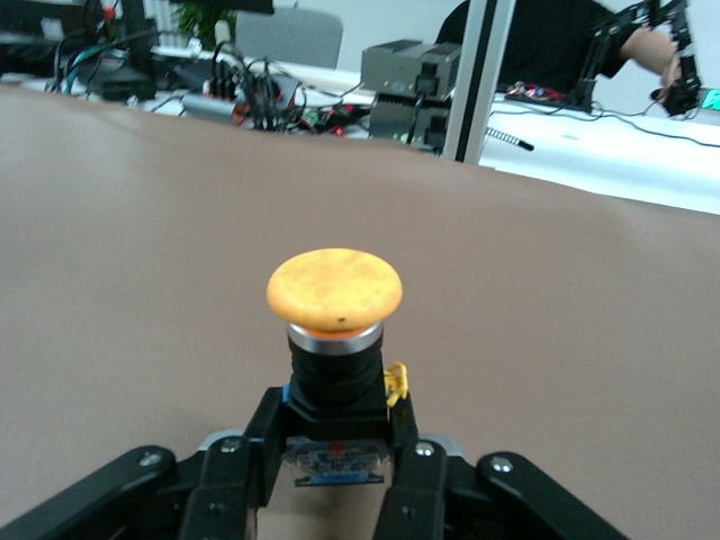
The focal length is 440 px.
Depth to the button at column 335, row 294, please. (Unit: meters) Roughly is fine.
around 0.12 m
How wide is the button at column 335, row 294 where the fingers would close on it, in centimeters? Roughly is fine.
around 4 cm
